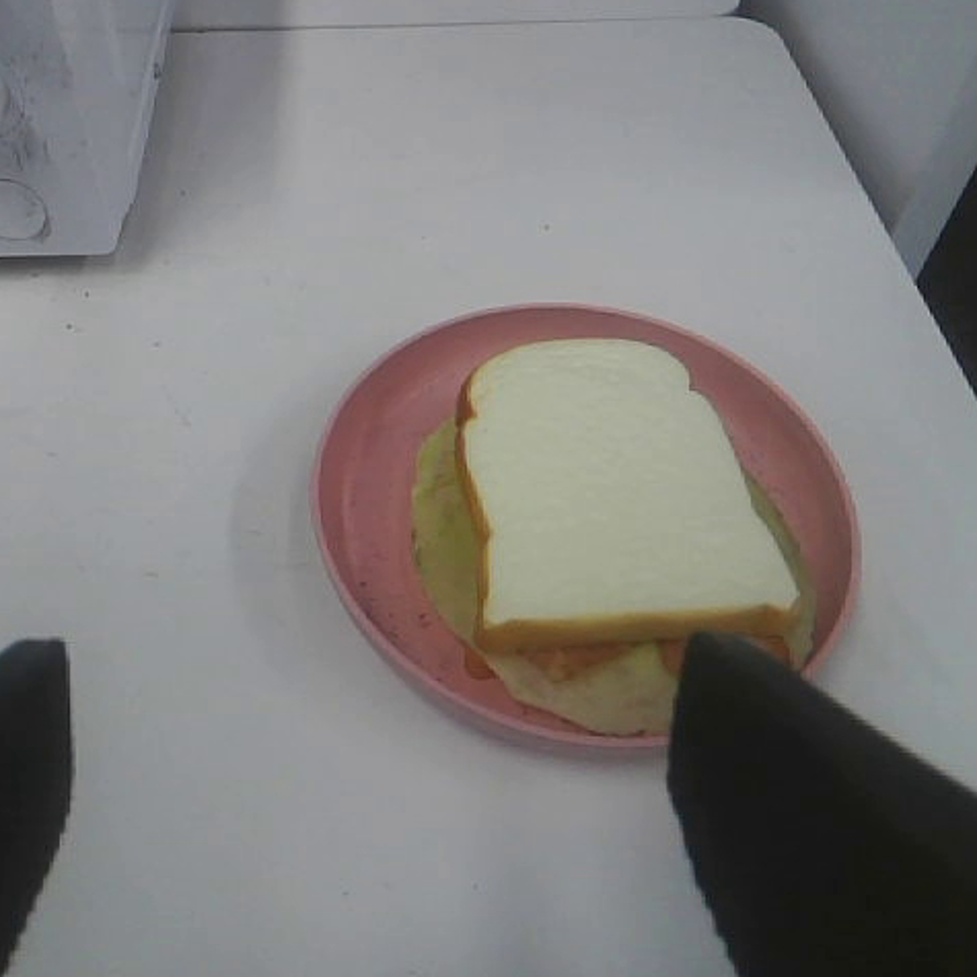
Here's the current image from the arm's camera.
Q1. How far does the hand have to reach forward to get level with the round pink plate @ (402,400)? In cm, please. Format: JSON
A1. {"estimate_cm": 33.2}

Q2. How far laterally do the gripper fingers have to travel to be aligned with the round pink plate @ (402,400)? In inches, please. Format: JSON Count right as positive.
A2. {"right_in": 0.8}

